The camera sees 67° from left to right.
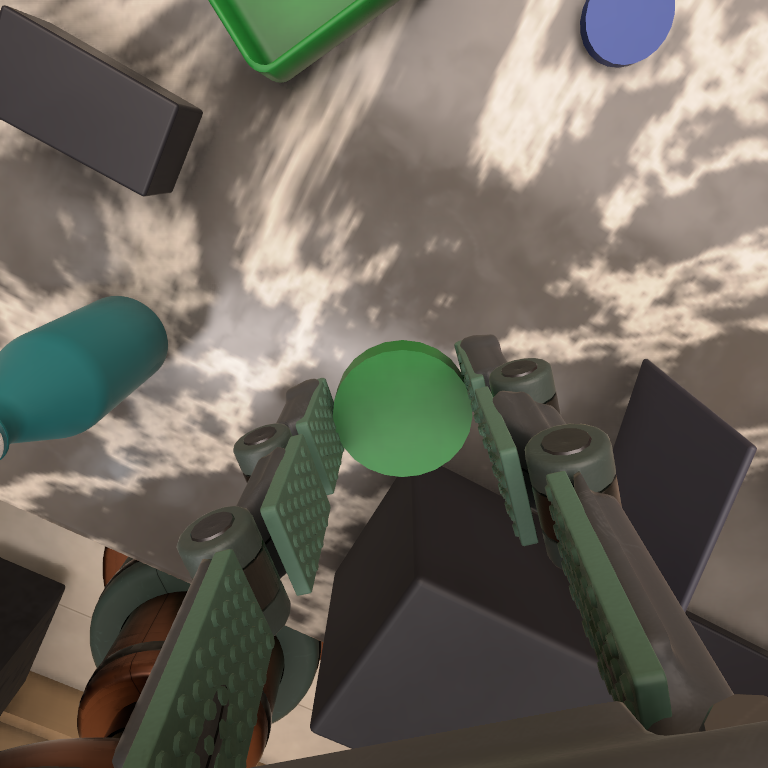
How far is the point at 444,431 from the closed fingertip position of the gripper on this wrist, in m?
0.02

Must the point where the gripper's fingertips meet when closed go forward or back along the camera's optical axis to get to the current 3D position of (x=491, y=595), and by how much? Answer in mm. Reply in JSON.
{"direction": "forward", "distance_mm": 120}

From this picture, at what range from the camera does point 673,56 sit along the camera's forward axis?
0.999 ft

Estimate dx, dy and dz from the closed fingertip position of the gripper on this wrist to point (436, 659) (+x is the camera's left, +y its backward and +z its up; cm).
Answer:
(-2.2, -11.9, -12.7)

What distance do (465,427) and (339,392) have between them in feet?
0.14

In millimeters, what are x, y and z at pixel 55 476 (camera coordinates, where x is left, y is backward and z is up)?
(233, -409, -65)

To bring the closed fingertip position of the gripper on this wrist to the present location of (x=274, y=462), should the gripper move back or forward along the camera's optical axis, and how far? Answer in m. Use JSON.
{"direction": "back", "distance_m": 0.031}

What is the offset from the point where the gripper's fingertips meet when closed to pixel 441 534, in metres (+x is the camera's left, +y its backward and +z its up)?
(-0.027, -0.146, -0.071)

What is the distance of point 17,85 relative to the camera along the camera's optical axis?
0.28 meters

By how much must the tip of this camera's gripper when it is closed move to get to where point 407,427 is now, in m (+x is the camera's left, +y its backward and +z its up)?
(-0.003, -0.014, -0.003)

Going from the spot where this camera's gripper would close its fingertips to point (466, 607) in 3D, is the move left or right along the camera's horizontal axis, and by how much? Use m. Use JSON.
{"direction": "right", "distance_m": 0.035}

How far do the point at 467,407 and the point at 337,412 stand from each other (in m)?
0.04

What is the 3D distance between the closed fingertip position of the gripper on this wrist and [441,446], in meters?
0.02

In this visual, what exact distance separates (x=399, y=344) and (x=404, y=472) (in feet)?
0.14

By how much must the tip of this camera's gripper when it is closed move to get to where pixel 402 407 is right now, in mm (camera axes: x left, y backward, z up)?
(-1, -11, 3)

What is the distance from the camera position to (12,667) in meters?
1.24

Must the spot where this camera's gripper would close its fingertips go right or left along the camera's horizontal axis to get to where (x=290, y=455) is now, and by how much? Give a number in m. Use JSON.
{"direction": "left", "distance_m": 0.027}

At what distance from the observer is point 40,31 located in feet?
0.90

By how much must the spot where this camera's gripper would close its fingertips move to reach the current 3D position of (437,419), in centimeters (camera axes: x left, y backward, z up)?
(-1.2, -1.2, 0.0)

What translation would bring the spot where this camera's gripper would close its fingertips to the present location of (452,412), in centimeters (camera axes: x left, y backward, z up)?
(-1.7, -1.1, 0.2)
